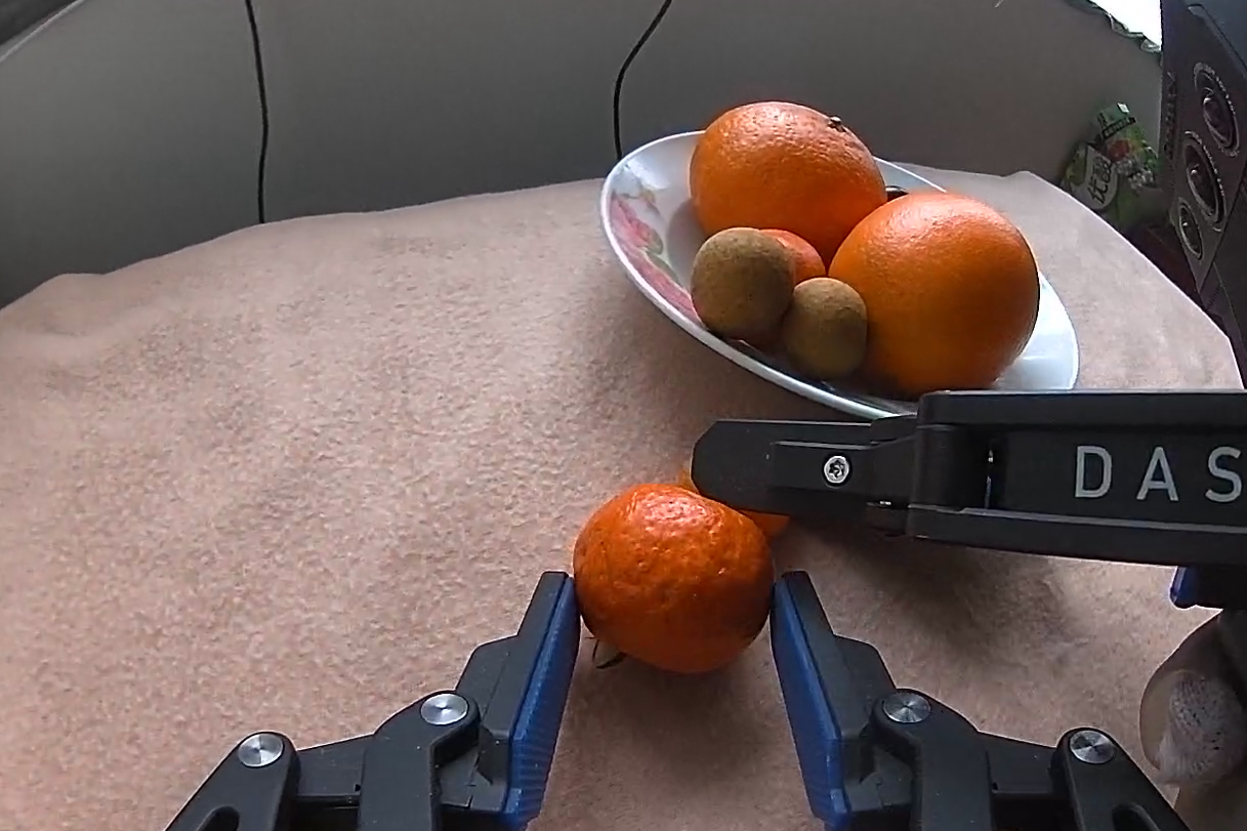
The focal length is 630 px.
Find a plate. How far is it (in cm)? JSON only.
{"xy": [650, 224], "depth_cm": 20.5}
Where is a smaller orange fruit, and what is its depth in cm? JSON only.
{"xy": [673, 571], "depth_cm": 10.7}
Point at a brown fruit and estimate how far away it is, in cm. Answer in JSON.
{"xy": [827, 326], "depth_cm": 15.4}
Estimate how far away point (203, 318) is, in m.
0.166
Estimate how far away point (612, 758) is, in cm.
11.2
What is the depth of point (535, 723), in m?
0.079
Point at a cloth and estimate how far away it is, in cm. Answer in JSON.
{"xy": [189, 502], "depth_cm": 12.6}
